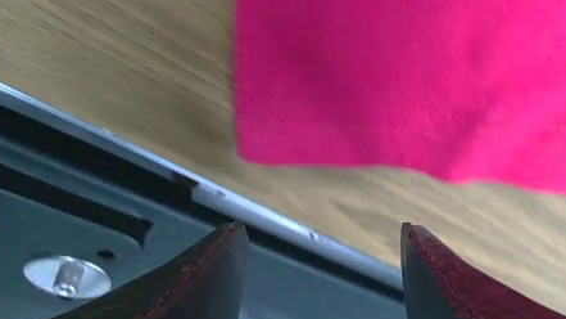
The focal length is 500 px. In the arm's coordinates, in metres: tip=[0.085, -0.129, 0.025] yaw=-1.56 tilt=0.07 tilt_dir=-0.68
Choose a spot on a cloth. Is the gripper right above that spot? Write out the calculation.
Cloth: pixel (516, 25)
Spot straight below the gripper: (321, 184)
Error right in the picture ≈ 0.048 m
Error up in the picture ≈ 0.058 m
Picture right, in the arm's axes = (cos(yaw), sin(yaw)) = (cos(-1.56), sin(-1.56)) = (0.011, -1.000)
Picture up, in the arm's axes = (-sin(yaw), cos(yaw)) = (1.000, 0.011)
Move = error right * picture right + error up * picture up = 0.048 * (0.011, -1.000) + 0.058 * (1.000, 0.011) = (0.059, -0.047) m
Target = tip + move = (0.085, -0.129) + (0.059, -0.047) = (0.144, -0.176) m
Length of the move = sqrt(0.059^2 + (-0.047)^2) = 0.075 m
Lined up (within 0.02 m)? 0.075 >= 0.02, so no
